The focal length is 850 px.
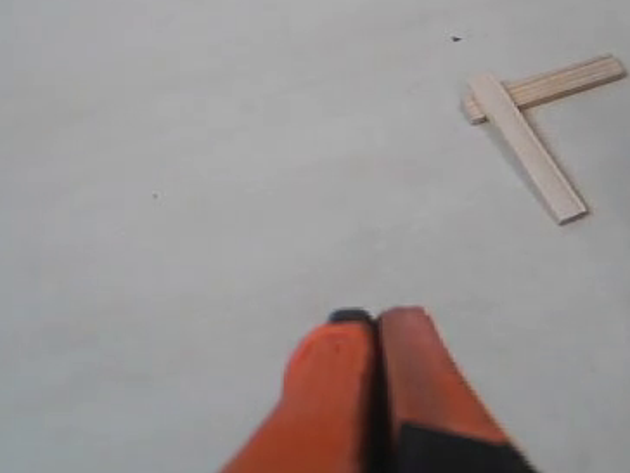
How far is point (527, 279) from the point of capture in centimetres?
46.2

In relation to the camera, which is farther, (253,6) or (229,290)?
(253,6)

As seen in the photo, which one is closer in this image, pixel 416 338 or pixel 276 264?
pixel 416 338

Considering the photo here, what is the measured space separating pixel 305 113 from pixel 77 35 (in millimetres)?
169

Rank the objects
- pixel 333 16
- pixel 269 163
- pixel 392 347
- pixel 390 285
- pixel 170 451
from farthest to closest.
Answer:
pixel 333 16
pixel 269 163
pixel 390 285
pixel 170 451
pixel 392 347

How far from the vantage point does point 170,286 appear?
1.533 ft

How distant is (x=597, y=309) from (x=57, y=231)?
0.297 metres

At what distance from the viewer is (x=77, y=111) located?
0.536 m

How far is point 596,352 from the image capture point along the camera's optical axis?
0.438 meters

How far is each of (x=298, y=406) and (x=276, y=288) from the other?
374 mm

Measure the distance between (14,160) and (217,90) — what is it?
12.6 cm

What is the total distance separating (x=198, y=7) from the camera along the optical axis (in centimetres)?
58.6

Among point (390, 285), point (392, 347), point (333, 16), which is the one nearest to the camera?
point (392, 347)

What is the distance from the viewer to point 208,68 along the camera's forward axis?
554 mm

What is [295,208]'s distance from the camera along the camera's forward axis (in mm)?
491

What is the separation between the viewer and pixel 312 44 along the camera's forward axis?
1.851 feet

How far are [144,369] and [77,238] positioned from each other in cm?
9.1

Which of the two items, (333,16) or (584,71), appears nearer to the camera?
(584,71)

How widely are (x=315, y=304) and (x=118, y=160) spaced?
0.153 metres

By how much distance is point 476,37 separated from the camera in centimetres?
56.4

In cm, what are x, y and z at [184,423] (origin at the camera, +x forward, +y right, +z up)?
(42.7, -6.2, -8.8)

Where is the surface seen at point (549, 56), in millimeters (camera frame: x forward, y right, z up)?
(553, 157, 120)

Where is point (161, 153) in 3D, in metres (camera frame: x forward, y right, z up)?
(0.516, -0.092, 0.050)
